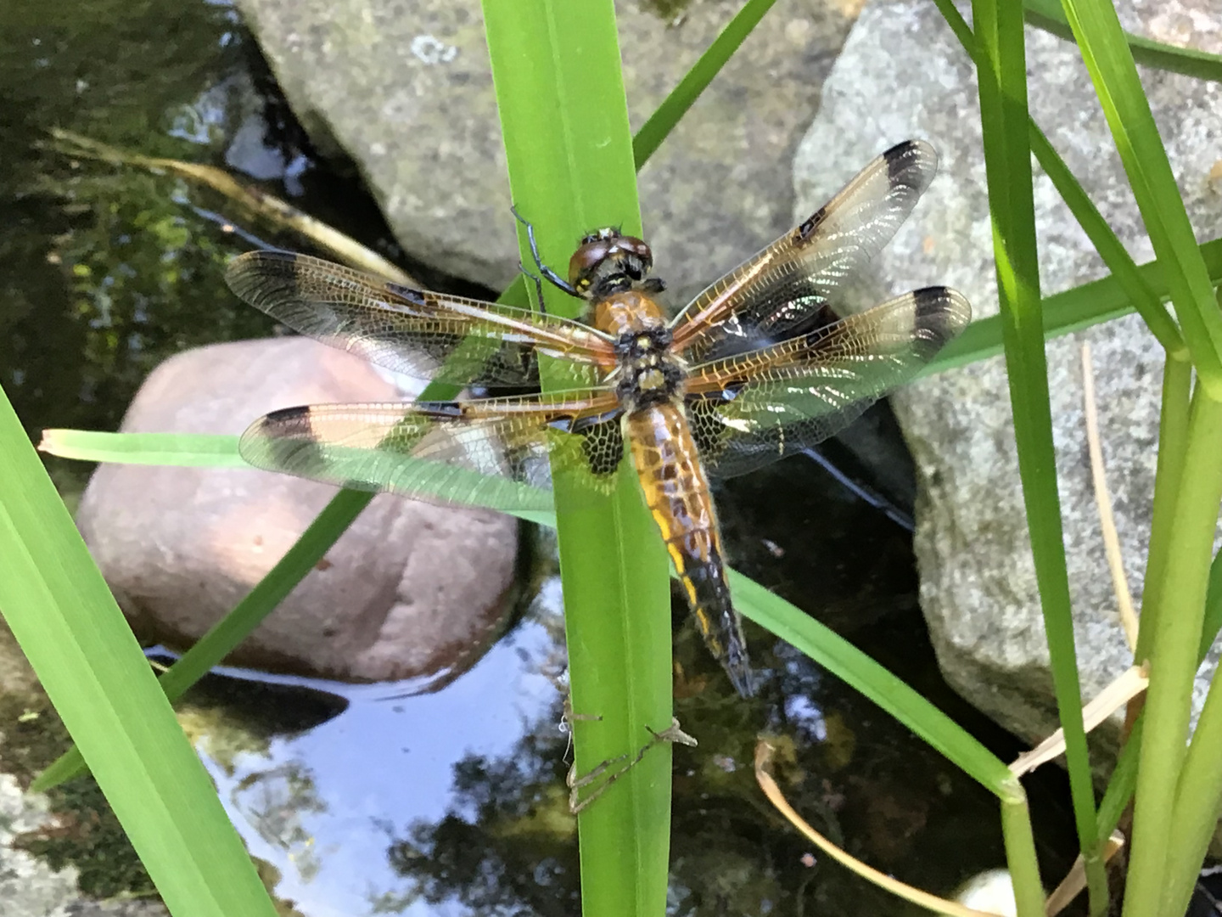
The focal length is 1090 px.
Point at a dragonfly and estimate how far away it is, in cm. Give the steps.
Position in the image: (616, 373)
Opposite edges: (243, 434), (964, 324)
Size in the image = sqrt((964 - 243)**2 + (434 - 324)**2) = 729 px
Real size ~ 6.9 cm
Depth = focal length * real size / size in the image = 1090 * 6.9 / 729 = 10.3 cm
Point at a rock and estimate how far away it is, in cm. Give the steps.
Position in the image: (260, 514)
Opposite edges: (125, 430), (495, 631)
Size in the image = sqrt((495 - 125)**2 + (631 - 430)**2) = 421 px
Real size ~ 5.3 cm
Depth = focal length * real size / size in the image = 1090 * 5.3 / 421 = 13.7 cm
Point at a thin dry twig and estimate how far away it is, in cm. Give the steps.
Position in the image: (241, 197)
Opposite edges: (54, 127), (417, 285)
Size in the image = sqrt((417 - 54)**2 + (285 - 127)**2) = 396 px
Real size ~ 6.2 cm
Depth = focal length * real size / size in the image = 1090 * 6.2 / 396 = 17.1 cm
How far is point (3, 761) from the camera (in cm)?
11.8
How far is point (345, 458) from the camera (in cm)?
9.4
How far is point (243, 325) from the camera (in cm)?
16.4
